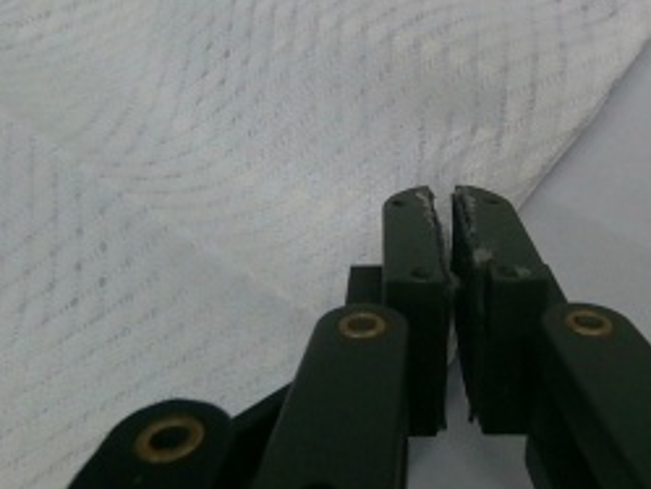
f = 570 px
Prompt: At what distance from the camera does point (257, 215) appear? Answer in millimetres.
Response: 130 millimetres

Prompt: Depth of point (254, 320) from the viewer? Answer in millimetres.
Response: 119 millimetres

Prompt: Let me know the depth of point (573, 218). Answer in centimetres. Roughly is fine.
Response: 11 centimetres

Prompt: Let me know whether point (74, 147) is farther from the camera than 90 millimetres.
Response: yes

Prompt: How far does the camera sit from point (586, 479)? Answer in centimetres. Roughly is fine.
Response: 6 centimetres

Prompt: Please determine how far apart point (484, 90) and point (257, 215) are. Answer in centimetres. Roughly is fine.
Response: 6 centimetres

